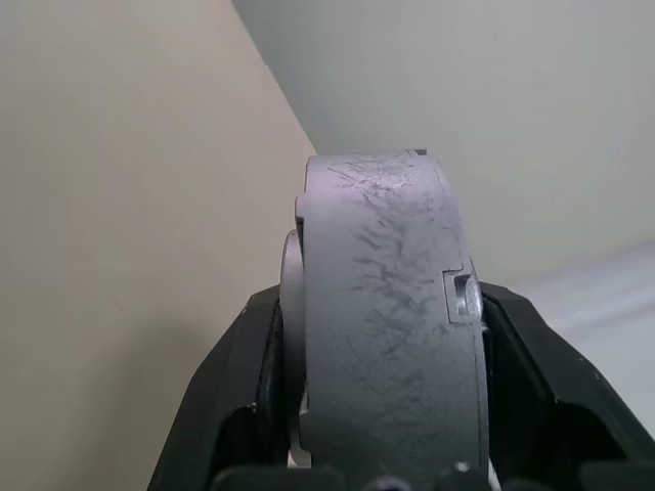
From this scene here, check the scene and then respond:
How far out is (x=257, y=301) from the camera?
0.274 feet

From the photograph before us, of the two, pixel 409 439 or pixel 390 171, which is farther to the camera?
pixel 390 171

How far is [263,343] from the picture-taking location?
71 millimetres

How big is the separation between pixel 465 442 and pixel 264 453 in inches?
1.25

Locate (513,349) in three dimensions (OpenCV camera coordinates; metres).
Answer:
(0.031, 0.017, 0.068)

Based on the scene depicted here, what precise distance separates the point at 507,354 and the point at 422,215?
1.14 inches

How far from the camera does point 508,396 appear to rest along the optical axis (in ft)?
0.226

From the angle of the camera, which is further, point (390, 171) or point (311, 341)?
point (390, 171)

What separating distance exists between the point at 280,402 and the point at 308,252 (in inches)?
1.07

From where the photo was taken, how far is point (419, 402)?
6.4 cm

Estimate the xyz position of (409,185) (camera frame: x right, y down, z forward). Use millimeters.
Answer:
(17, -13, 83)

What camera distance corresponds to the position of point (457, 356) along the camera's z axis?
0.066 m

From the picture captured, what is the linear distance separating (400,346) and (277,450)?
0.092 feet

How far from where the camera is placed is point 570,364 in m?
0.063

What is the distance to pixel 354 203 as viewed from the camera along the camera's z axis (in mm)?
80

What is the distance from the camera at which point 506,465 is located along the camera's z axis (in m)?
0.069

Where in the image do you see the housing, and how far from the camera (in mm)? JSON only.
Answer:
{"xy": [395, 327], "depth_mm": 67}
